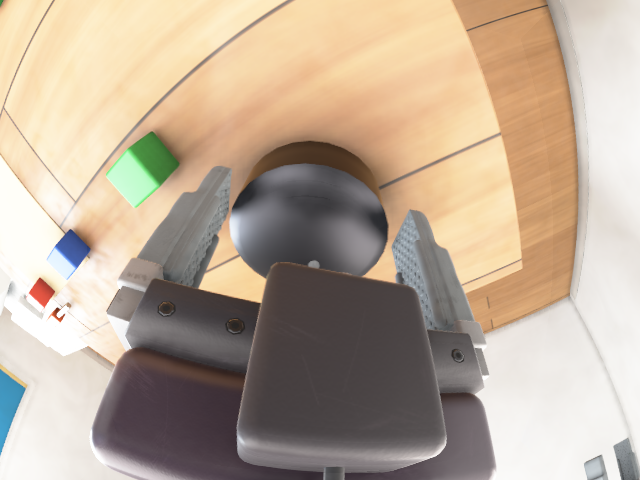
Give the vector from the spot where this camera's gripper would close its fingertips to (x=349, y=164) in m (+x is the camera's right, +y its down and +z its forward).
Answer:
(0.017, -0.023, -0.008)

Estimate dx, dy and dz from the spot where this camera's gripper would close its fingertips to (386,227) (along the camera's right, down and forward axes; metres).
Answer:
(0.037, 0.010, 0.001)

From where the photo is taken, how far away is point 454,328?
0.096m

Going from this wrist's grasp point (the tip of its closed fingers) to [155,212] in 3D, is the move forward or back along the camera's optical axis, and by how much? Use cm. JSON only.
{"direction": "forward", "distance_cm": 3.9}

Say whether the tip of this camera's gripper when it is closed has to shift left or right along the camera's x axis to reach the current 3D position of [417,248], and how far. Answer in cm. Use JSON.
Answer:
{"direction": "right", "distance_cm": 4.6}

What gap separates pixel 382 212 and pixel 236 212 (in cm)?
7.7

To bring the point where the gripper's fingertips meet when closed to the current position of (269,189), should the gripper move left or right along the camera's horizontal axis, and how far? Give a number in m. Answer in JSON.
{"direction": "left", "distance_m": 0.023}

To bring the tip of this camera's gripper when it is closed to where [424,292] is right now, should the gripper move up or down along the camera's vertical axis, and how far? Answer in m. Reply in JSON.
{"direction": "down", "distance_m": 0.039}

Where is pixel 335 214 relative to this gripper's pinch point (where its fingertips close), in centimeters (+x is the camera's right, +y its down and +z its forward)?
(0.9, 0.3, -0.7)

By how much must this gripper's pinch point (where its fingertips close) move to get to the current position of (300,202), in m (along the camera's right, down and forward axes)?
(-0.008, -0.002, -0.011)

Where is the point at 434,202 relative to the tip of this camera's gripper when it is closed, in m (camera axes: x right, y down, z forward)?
(0.076, -0.008, 0.027)

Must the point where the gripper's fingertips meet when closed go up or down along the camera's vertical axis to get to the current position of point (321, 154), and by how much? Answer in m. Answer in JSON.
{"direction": "up", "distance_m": 0.027}

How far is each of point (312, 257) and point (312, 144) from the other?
64 millimetres

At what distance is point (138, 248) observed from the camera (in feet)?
0.724

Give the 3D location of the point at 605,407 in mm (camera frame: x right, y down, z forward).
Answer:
(1548, 908, 881)

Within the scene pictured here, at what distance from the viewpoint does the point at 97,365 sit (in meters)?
2.254

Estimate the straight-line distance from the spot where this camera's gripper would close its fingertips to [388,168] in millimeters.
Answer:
52

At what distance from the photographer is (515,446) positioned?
108.6 centimetres

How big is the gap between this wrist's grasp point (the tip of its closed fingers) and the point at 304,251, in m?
0.026

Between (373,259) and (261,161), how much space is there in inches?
3.37
